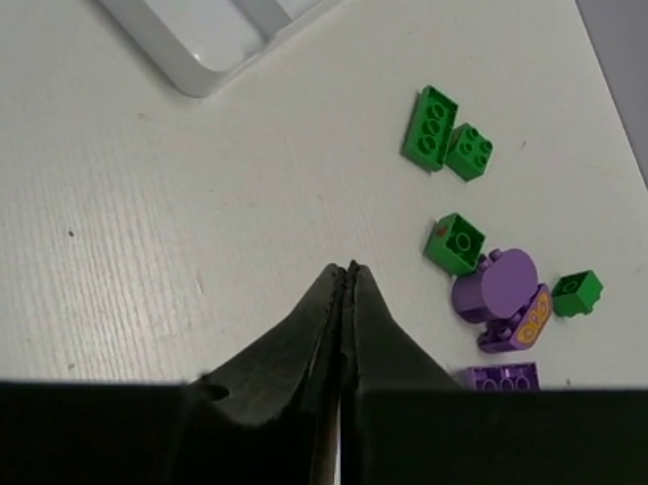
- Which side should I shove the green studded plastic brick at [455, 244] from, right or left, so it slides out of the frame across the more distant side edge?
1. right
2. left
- 1
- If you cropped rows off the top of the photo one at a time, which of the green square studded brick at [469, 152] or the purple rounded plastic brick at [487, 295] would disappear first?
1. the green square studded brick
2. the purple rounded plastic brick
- 1
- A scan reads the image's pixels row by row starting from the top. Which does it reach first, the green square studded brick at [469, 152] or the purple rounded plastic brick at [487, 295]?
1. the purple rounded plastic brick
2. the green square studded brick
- 2
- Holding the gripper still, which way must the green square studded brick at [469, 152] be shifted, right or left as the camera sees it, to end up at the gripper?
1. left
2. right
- 1
